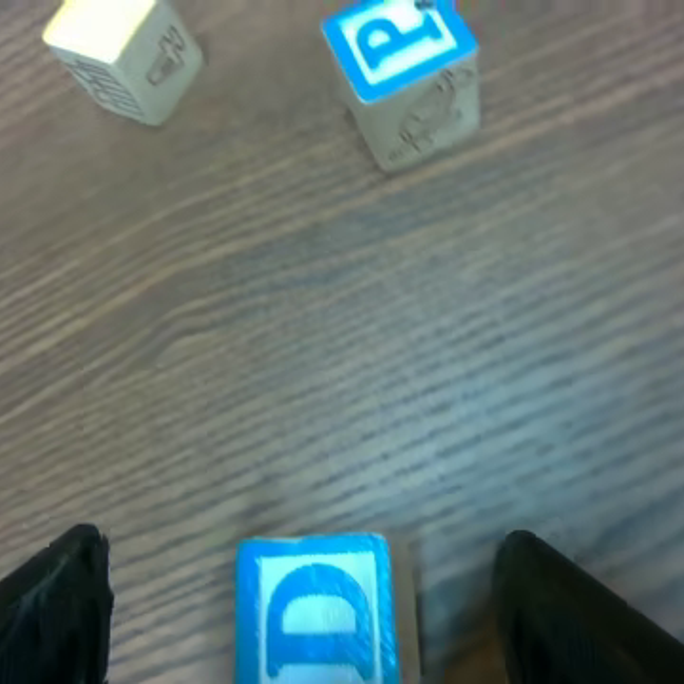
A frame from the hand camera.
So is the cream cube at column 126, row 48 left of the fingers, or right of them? left
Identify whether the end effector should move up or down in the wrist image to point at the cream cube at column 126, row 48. up
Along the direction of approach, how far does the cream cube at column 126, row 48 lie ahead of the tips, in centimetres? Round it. 12cm
